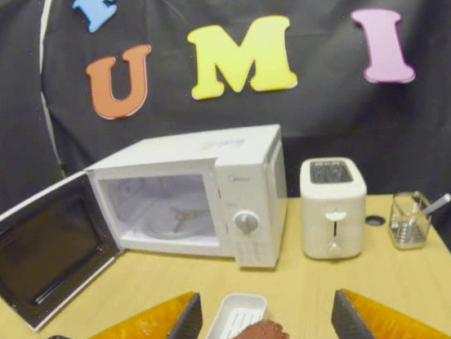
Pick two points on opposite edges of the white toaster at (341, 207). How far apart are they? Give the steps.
Real span ≈ 12.1 cm
Edge pixels: (301, 207), (365, 207)
Span in the image = 365 - 301 = 64 px
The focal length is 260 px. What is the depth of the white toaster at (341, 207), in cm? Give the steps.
Distance from the camera = focal length × real span / span in the image = 260 × 12.1 / 64 = 49.2 cm
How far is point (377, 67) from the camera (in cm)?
65.5
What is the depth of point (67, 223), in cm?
43.6
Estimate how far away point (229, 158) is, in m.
0.41
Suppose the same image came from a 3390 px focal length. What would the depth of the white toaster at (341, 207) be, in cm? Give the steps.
Distance from the camera = focal length × real span / span in the image = 3390 × 12.1 / 64 = 640.9 cm
